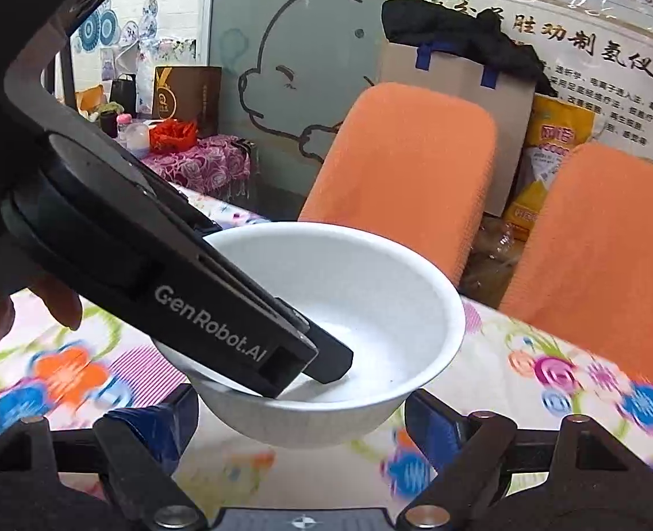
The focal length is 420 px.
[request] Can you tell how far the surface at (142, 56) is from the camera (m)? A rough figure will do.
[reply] about 1.91 metres
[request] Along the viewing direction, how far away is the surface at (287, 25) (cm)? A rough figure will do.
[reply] about 145 centimetres
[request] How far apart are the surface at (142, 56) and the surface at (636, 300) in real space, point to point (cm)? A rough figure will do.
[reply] about 229 centimetres
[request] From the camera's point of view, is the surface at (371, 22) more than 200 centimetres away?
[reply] nope
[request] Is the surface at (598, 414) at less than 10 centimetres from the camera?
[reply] nope
